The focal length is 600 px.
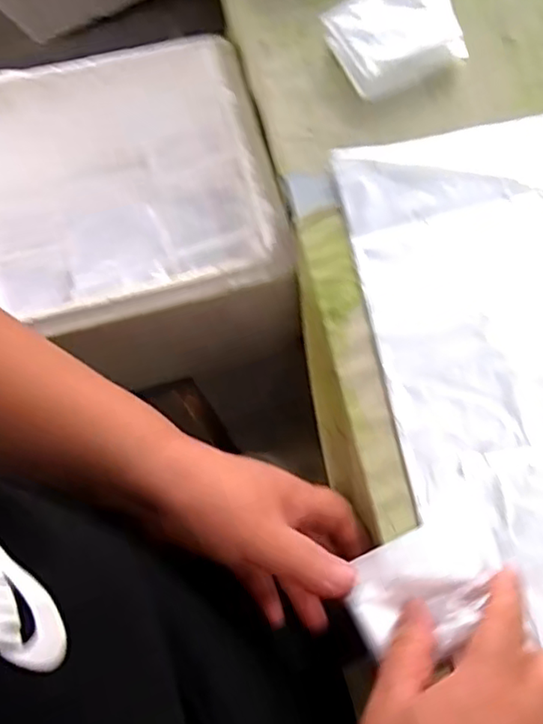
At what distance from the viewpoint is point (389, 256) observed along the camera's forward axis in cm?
41.3

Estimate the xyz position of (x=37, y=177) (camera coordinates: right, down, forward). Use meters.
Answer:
(-0.243, -0.199, 0.693)

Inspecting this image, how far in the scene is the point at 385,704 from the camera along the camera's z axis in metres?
0.28

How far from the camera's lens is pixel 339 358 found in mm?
390

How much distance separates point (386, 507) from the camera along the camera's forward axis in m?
0.36

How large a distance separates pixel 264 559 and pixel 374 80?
0.35m

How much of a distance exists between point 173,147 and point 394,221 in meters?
0.32

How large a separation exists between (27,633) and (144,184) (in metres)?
0.52

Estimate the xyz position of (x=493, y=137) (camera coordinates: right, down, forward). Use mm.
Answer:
(167, -168, 426)

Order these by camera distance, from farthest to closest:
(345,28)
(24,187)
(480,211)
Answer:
(24,187) > (345,28) > (480,211)

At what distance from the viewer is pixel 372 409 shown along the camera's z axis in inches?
14.86

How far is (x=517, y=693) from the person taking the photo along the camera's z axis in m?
0.26

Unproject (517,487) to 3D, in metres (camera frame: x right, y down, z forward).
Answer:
(0.150, 0.076, 0.345)

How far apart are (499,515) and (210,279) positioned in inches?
10.92

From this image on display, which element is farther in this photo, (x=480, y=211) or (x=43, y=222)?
(x=43, y=222)

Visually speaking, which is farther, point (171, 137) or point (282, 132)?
point (171, 137)

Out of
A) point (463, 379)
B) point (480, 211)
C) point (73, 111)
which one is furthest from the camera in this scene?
point (73, 111)

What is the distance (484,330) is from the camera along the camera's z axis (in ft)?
1.24

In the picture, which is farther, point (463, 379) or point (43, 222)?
point (43, 222)

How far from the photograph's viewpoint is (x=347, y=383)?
15.19 inches

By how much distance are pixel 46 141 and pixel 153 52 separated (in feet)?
0.49

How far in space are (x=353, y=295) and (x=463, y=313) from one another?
76 millimetres

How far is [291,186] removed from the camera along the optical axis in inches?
17.68
